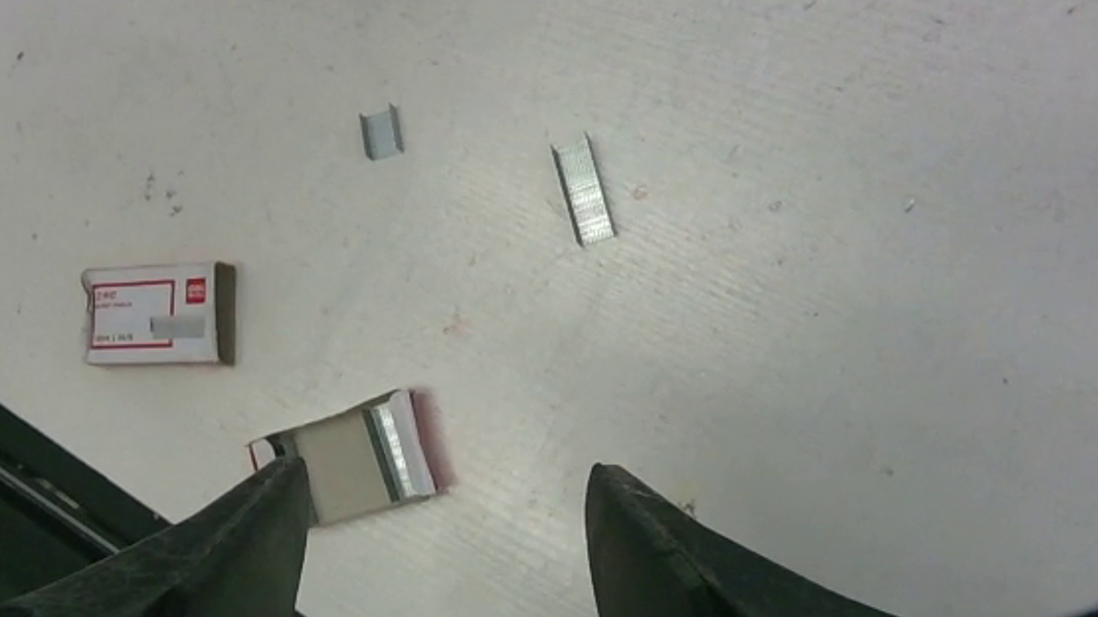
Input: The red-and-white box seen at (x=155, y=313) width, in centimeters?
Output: 3.8 centimeters
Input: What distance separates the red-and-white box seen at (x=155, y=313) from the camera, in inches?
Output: 12.0 inches
